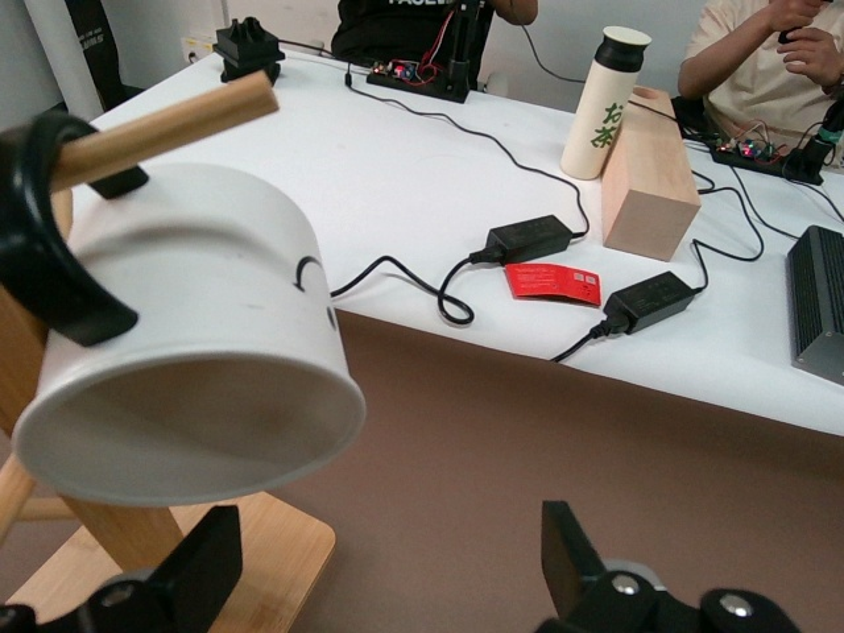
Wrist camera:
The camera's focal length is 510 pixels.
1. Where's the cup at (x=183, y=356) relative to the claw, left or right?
Left
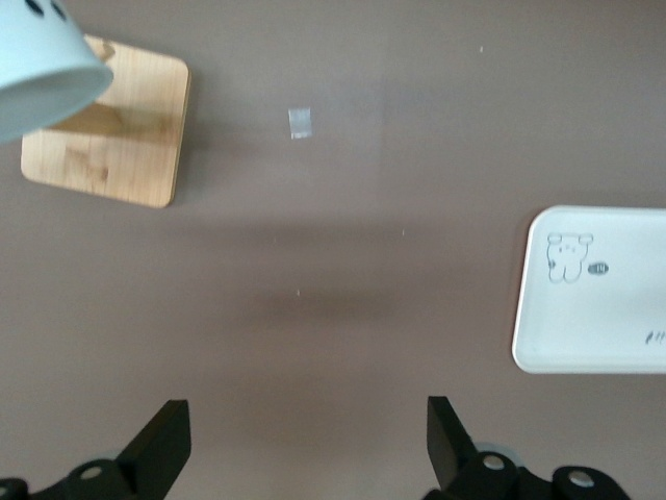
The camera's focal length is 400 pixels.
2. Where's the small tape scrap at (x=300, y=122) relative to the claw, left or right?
Left
